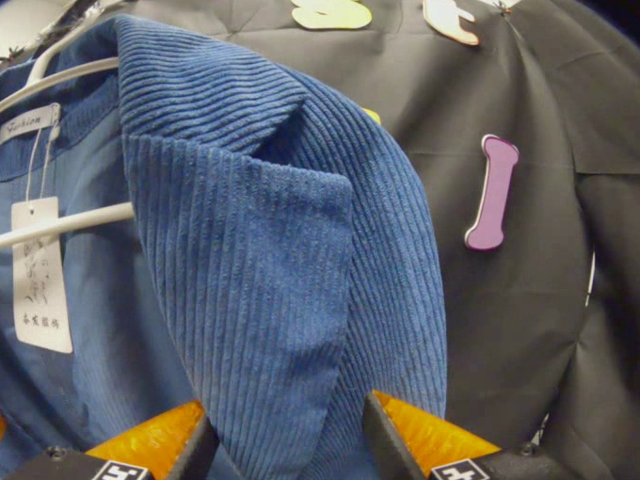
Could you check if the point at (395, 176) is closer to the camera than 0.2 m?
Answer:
yes
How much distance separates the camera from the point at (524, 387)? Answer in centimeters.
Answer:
It's about 63.6 cm away.
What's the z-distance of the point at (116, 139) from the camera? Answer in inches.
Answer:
Maybe 4.0 in.
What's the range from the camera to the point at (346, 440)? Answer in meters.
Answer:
Roughly 0.121 m from the viewpoint.
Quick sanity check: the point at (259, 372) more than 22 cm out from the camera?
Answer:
no
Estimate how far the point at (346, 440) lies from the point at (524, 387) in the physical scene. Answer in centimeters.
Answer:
~86.9 cm
